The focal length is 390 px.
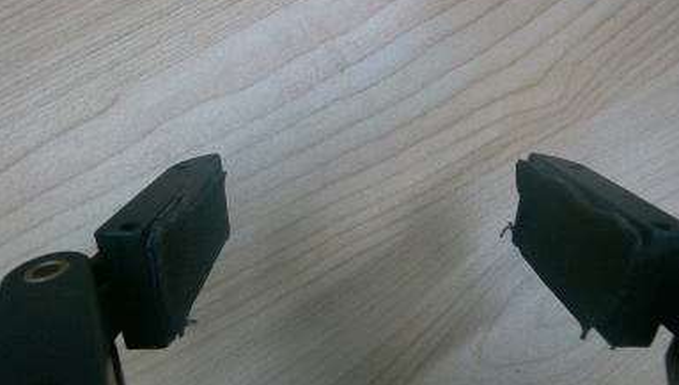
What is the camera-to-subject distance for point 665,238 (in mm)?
63

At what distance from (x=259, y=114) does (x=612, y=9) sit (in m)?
0.130

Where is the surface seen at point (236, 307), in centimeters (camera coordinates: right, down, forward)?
(-3.2, 3.5, 11.9)

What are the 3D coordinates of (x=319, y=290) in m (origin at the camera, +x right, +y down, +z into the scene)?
(-0.006, 0.030, 0.120)

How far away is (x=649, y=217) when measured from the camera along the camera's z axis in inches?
2.63

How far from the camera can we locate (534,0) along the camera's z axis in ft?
0.440

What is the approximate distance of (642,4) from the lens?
134mm

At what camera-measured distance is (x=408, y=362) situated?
11.6 centimetres

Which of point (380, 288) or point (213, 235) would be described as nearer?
point (213, 235)

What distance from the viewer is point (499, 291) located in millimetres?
119

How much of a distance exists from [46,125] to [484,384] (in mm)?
163

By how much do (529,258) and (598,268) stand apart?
0.022 metres

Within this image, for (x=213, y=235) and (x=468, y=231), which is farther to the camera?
(x=468, y=231)

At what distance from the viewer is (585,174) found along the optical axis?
0.274 ft

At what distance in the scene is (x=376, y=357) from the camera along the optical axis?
11.6 cm

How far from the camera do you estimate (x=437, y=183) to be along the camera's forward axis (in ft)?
0.408

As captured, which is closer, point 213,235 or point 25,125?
point 213,235

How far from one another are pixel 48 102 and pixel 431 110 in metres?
0.129

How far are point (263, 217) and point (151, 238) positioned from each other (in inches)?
2.22

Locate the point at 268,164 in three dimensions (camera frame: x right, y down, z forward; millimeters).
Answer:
(-23, -9, 126)

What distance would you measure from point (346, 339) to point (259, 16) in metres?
0.112
